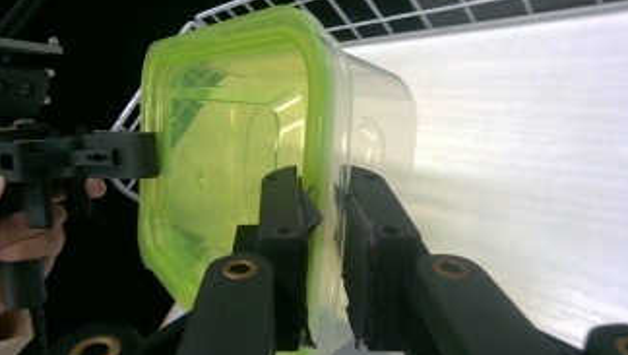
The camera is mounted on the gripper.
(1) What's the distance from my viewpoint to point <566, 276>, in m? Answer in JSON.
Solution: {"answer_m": 0.305}
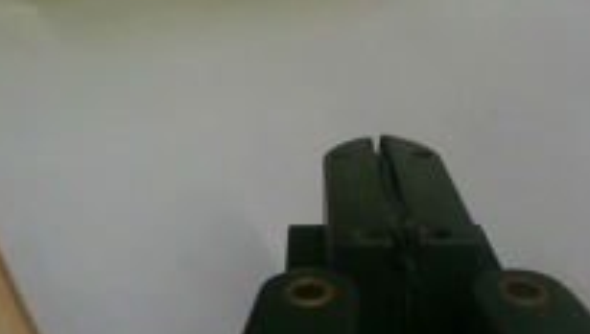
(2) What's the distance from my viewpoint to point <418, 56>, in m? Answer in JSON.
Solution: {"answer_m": 0.188}
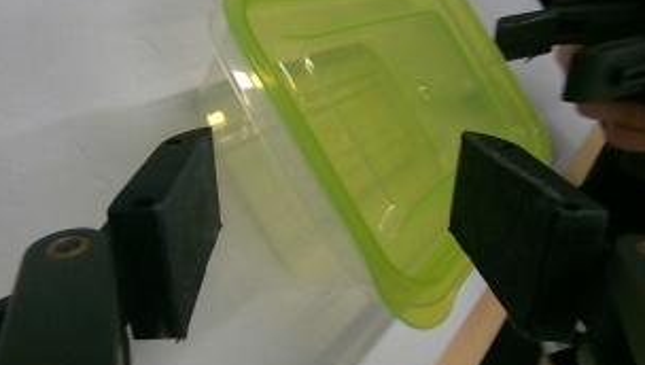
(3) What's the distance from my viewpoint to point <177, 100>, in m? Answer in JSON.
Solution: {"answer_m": 0.159}
